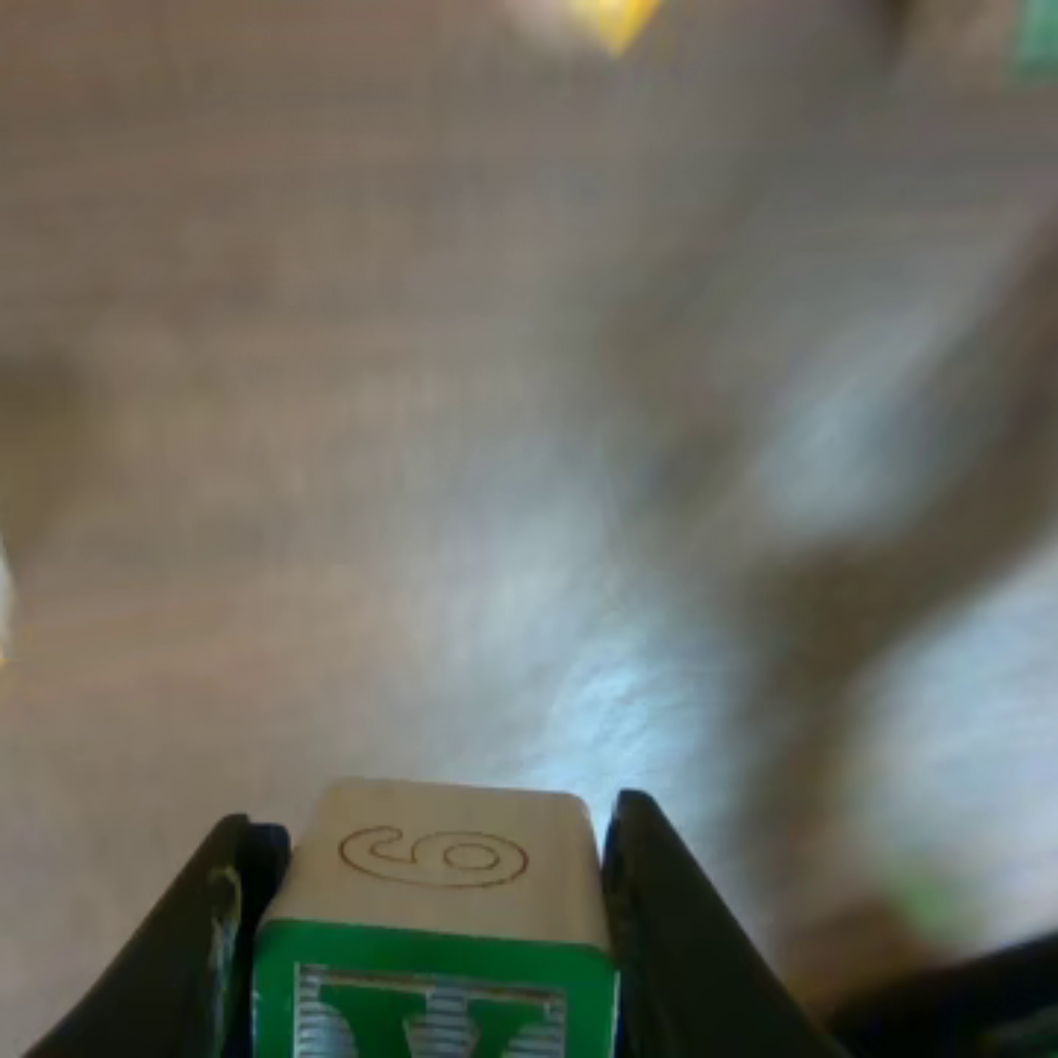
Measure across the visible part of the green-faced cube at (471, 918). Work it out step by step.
Real span ≈ 2.7 cm
Edge pixels: (265, 918), (603, 918)
Apparent span = 603 − 265 = 338 px
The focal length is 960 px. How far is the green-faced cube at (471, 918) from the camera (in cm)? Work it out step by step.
Distance from the camera = focal length × real span ÷ apparent span = 960 × 2.7 ÷ 338 = 7.7 cm
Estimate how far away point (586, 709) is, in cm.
28.4
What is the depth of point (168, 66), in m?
0.189
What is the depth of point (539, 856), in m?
0.086
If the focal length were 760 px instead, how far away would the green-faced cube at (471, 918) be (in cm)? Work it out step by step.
Distance from the camera = focal length × real span ÷ apparent span = 760 × 2.7 ÷ 338 = 6.1 cm
